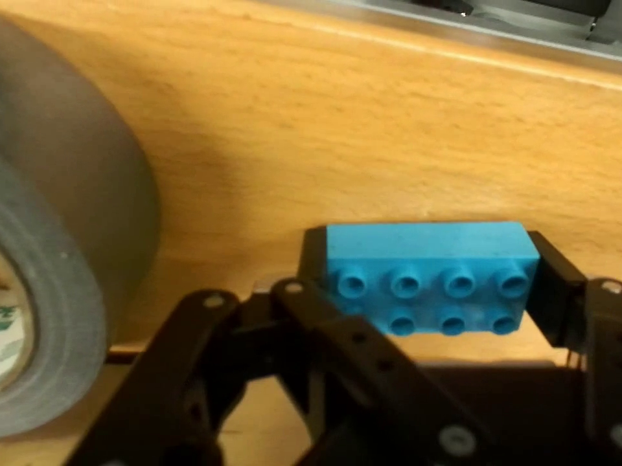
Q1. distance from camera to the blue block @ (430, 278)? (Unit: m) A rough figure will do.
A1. 0.14

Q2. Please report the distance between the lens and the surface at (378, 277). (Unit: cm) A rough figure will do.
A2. 14

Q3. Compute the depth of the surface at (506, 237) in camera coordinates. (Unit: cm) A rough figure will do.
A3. 15

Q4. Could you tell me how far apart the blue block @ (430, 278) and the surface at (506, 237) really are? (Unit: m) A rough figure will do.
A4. 0.03

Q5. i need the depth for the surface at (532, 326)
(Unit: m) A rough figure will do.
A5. 0.18

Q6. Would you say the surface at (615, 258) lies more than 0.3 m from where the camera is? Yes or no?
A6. no

